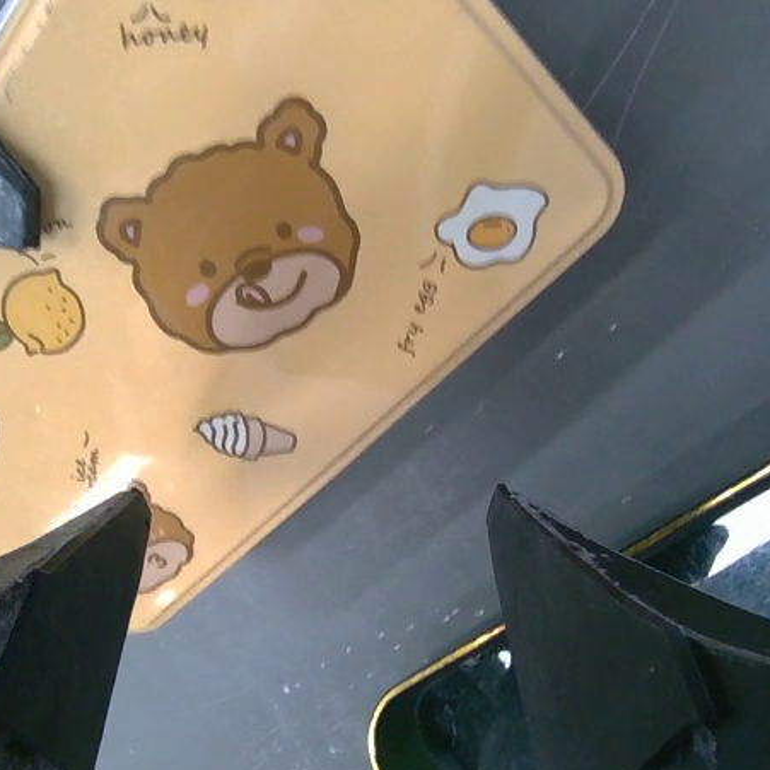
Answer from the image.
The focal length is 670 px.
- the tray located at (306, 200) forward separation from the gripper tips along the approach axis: 4.1 cm.
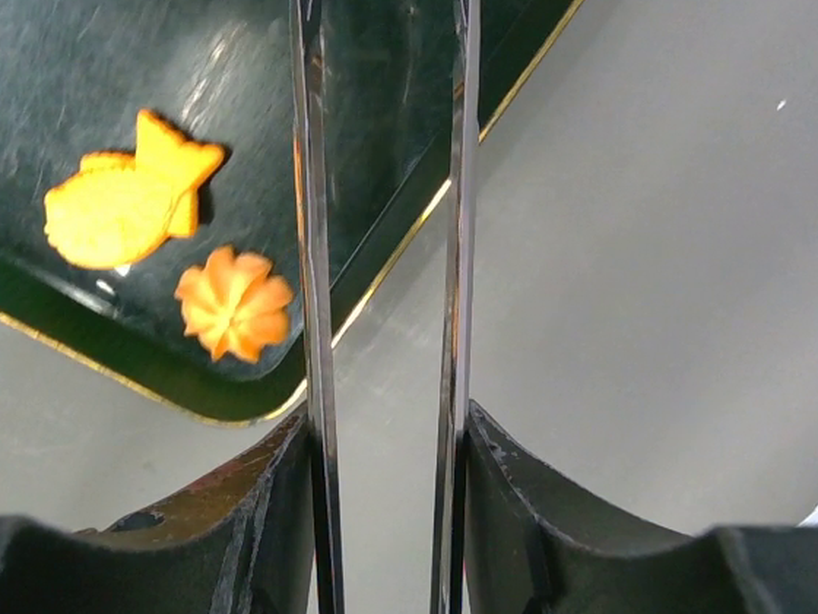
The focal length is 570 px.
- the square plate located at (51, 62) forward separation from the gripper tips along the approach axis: 10.6 cm.
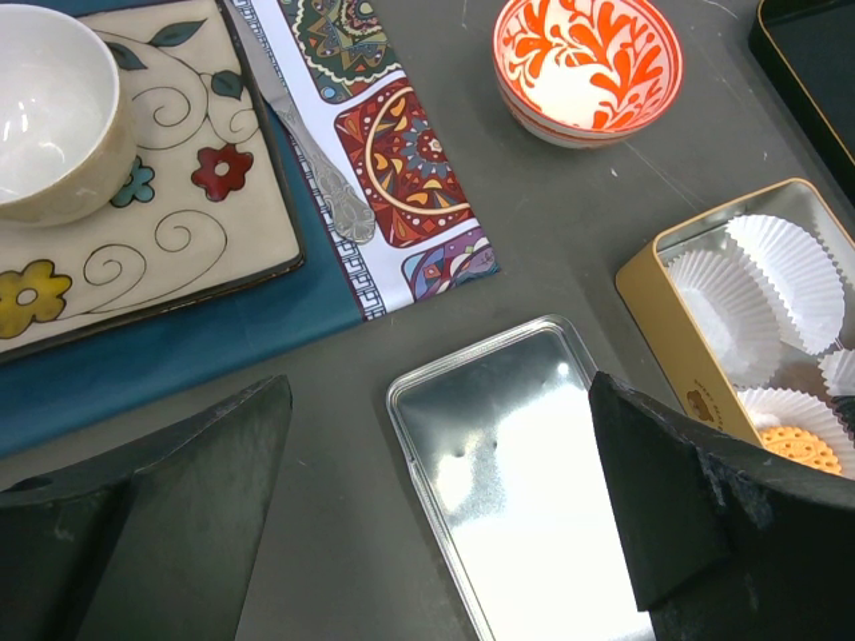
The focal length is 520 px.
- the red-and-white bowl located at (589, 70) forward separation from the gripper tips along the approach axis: 27.5 cm.
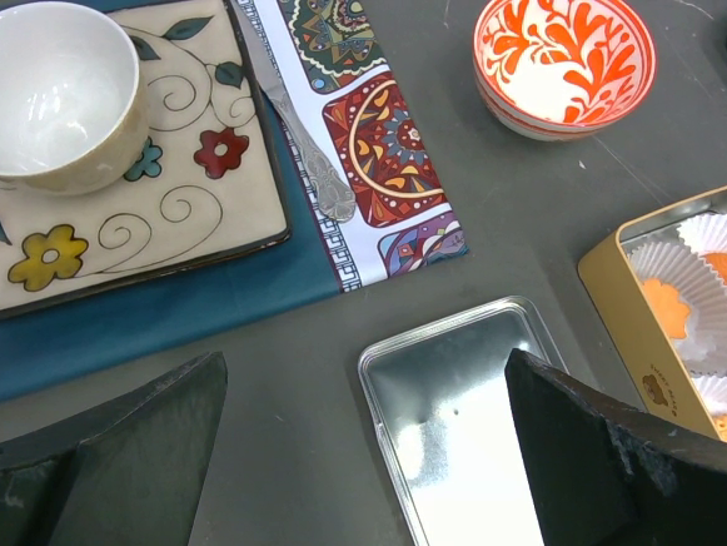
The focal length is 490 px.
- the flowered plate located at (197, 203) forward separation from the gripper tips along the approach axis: 17.1 cm.
